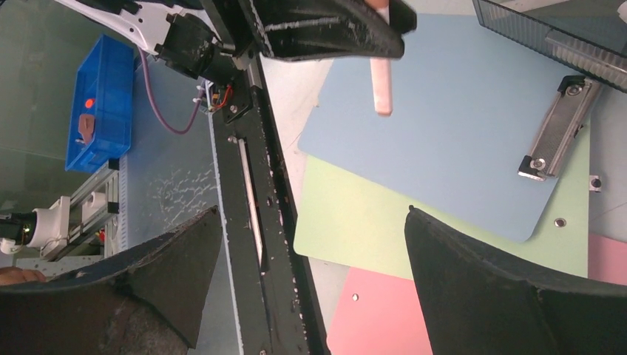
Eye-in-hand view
How far into the scene is the spot at pixel [242, 148], counting from the camera in mm?
548mm
How far into the scene is the spot at pixel [4, 234], counting from the camera in mm?
836mm
How far into the scene is the spot at pixel [511, 200], counting from the camera in mm?
288mm
How far into the scene is the spot at pixel [328, 220], counting from the camera in mm?
413mm
How far into the scene is the spot at pixel [597, 104], counting from the camera in mm?
276mm
How far into the scene is the spot at pixel [103, 274], counting from the camera in mm?
74mm
